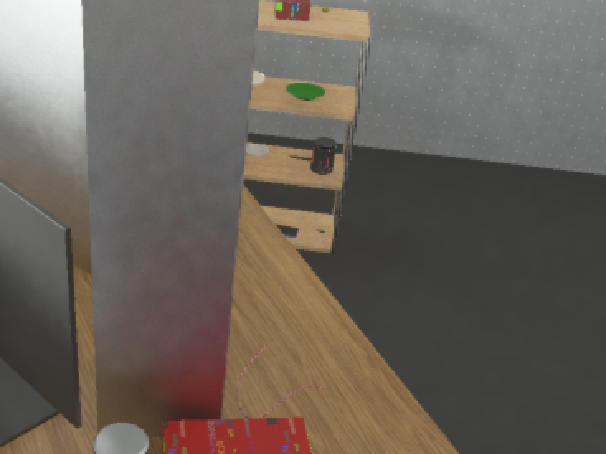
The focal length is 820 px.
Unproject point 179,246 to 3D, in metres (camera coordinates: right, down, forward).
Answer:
(-0.157, 0.025, 1.034)

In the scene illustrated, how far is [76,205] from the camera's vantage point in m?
1.47

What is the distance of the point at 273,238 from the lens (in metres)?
1.72

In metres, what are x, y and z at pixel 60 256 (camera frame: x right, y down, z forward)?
(-0.274, 0.033, 0.906)

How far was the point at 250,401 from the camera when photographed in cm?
131.0

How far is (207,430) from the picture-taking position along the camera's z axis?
116.8cm

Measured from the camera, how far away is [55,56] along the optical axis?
134.3 centimetres

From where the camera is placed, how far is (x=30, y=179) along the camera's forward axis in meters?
1.52

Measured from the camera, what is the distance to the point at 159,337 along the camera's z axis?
1111 millimetres

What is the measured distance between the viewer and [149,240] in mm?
1023

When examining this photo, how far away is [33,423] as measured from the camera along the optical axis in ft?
3.92
